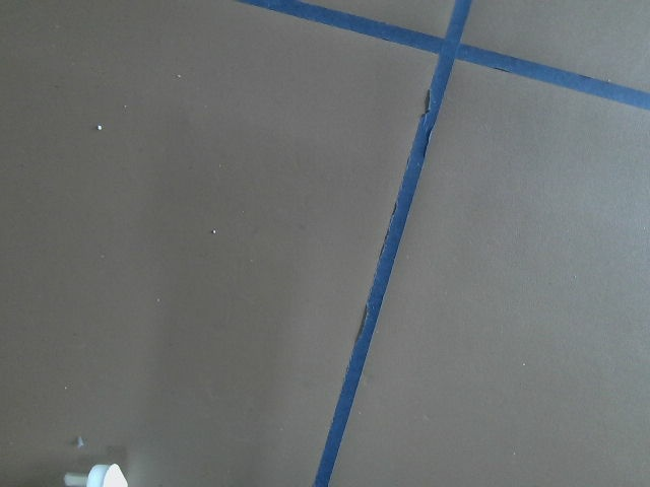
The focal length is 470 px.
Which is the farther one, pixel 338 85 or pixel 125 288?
pixel 125 288

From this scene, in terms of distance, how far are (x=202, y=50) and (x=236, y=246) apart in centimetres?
13.4

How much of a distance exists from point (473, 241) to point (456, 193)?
1.38 inches

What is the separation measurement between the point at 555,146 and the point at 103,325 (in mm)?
335

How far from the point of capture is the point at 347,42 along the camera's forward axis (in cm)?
31.0

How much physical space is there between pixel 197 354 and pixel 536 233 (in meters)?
0.249

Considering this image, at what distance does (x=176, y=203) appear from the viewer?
326 mm

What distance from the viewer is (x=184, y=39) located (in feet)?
1.036

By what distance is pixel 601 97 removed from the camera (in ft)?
1.002

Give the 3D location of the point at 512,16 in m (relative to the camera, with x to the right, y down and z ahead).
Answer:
(0.120, -0.146, 0.303)

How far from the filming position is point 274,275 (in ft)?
1.074

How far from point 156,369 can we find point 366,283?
0.163 m

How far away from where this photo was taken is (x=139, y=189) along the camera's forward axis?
12.85 inches

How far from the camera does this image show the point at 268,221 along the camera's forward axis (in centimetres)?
32.4

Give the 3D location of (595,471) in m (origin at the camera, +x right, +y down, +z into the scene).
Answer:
(0.190, 0.162, 0.329)

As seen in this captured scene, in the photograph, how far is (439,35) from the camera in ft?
1.007

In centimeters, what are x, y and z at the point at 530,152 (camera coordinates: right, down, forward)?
(13.5, -5.9, 31.1)

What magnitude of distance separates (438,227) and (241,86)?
0.164m

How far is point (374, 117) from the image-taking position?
1.030ft

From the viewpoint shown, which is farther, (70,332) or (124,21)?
(70,332)
